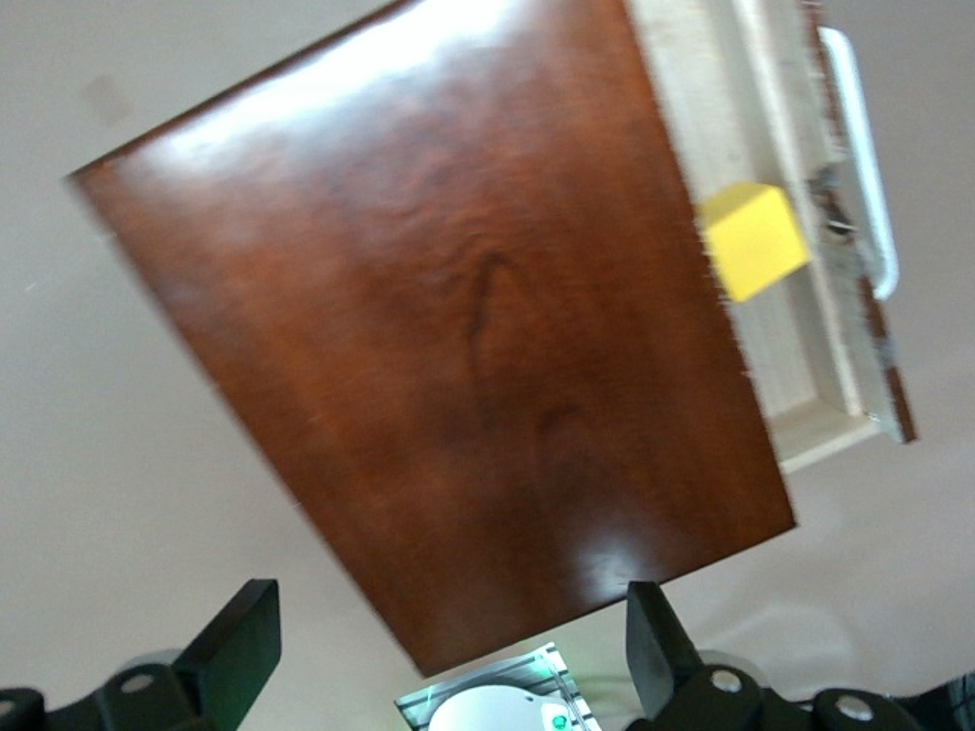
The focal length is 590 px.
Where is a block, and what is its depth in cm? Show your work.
Position in the image: (756, 241)
Endpoints: (731, 185), (771, 283)
Apparent span = √((771 − 731)² + (283 − 185)²) = 106 px
Real span ≈ 6.5 cm
Distance = focal length × real span / apparent span = 590 × 6.5 / 106 = 36.2 cm
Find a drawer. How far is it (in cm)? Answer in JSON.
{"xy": [792, 383], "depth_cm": 41.2}
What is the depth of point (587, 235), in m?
0.284
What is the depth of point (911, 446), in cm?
57.6
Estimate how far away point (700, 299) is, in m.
0.299
